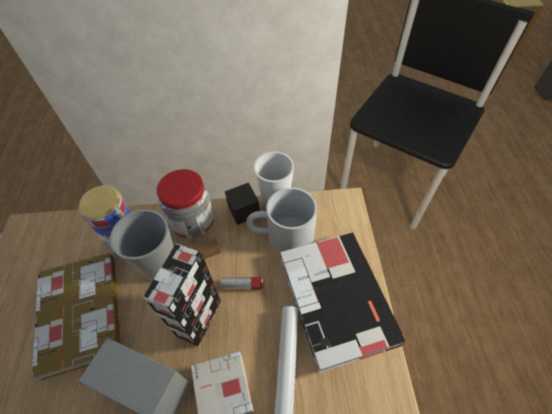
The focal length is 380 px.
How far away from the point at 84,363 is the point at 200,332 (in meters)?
0.18

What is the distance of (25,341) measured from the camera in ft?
1.96

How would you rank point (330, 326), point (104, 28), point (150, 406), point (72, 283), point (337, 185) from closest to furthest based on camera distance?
point (150, 406) → point (330, 326) → point (72, 283) → point (104, 28) → point (337, 185)

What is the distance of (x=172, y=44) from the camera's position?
0.83m

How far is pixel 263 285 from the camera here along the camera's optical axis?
63.2 centimetres

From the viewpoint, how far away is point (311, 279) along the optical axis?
614 millimetres

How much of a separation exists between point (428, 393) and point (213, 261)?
113.7 cm

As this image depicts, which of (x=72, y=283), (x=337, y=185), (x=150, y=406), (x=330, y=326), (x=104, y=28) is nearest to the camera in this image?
(x=150, y=406)

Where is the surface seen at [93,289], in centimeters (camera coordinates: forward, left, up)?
(62.2, 30.2, -13.6)

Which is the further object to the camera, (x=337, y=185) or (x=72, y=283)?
(x=337, y=185)

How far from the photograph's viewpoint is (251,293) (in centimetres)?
63.3

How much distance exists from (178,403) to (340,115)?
6.440ft

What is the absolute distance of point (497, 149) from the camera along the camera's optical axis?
2.05m

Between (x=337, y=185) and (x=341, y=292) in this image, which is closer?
(x=341, y=292)

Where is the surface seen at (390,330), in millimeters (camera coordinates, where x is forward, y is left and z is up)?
(564, -172, -186)

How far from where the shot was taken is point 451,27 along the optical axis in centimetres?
142.9

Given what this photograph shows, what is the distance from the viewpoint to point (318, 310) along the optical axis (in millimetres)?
584

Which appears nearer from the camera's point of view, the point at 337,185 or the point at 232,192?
the point at 232,192

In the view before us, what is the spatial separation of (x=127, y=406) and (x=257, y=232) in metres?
0.33

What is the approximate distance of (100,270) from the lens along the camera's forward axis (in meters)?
0.64

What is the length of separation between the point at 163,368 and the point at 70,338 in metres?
0.19

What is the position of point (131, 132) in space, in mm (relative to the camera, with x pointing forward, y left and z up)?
(1029, 396, 203)

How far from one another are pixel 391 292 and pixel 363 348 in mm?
1124
